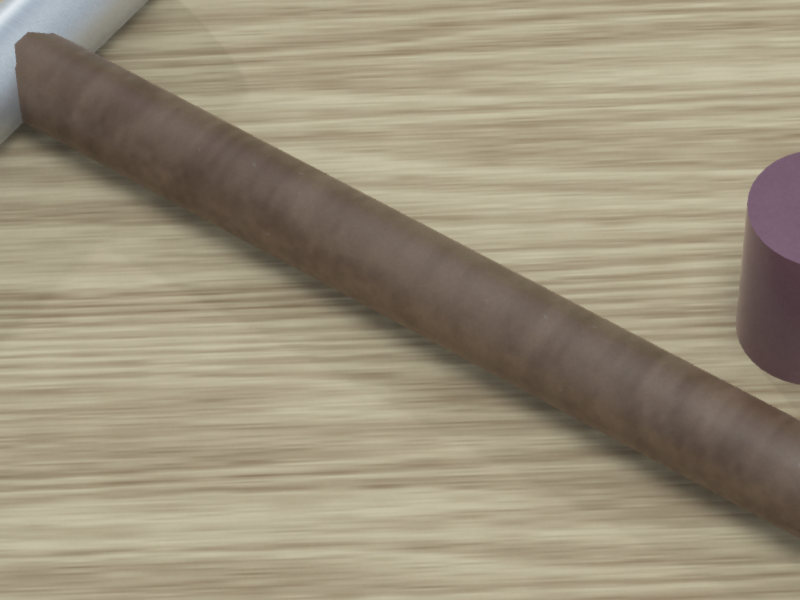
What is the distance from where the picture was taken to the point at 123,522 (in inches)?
30.09

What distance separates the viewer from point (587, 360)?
0.761m

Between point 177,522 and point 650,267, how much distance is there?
5.51 inches

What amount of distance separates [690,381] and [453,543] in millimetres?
68

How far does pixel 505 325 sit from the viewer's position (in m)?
0.770

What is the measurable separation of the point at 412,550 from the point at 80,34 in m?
0.177

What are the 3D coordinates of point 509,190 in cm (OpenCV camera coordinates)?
(2.8, -2.8, 82.7)

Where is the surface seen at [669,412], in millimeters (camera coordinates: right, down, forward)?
(64, 27, 752)

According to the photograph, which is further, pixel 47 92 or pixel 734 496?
pixel 47 92

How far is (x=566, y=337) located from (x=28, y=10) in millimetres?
176

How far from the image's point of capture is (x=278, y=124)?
844mm

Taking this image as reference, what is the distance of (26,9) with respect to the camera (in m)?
0.835

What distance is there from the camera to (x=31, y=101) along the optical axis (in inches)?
32.51

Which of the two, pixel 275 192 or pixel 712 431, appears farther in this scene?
pixel 275 192

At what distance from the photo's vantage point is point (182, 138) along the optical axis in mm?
808

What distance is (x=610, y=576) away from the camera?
29.59 inches

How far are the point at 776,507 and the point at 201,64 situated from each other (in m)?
0.213

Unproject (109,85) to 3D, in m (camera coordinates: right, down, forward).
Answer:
(-0.075, -0.055, 0.819)

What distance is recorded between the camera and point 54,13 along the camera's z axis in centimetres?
83.6

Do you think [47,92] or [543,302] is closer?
[543,302]

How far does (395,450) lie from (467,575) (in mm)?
40
